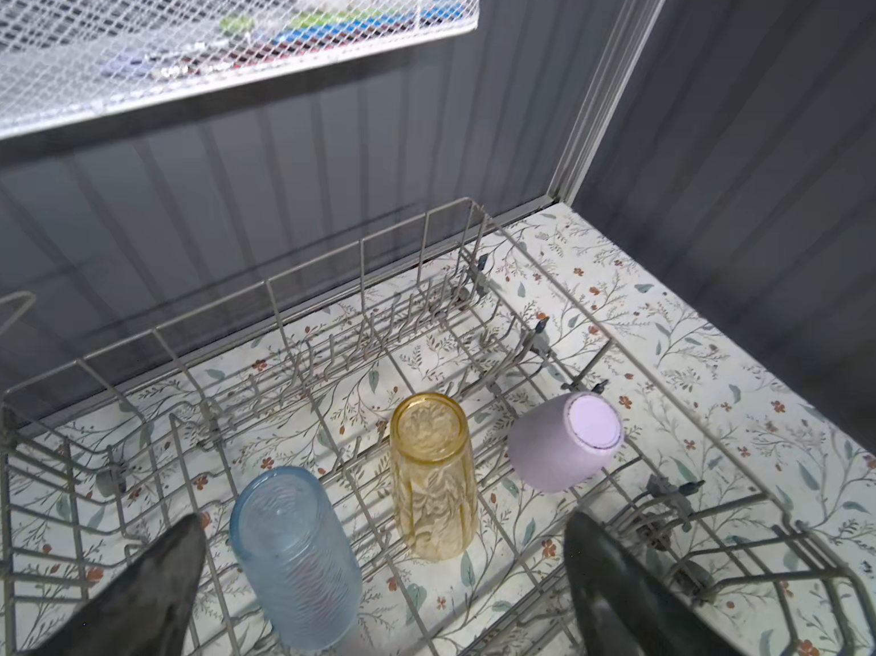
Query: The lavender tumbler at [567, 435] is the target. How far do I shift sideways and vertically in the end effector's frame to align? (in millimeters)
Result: Shift 156 mm to the right and 143 mm down.
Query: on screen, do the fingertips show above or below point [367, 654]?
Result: The fingertips appear above point [367, 654] in the picture.
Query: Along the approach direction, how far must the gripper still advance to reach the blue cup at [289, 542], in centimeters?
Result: Looks like 9.5 cm.
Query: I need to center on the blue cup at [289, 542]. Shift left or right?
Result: Left!
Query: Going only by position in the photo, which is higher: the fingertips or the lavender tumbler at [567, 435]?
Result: In the photo, the lavender tumbler at [567, 435] appears higher than the fingertips.
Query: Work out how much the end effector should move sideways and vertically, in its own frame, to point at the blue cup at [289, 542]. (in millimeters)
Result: In the gripper's frame, pointing the fingers straight at the blue cup at [289, 542] calls for a shift of 60 mm to the left and 144 mm down.
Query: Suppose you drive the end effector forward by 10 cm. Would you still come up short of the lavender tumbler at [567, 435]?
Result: Yes.
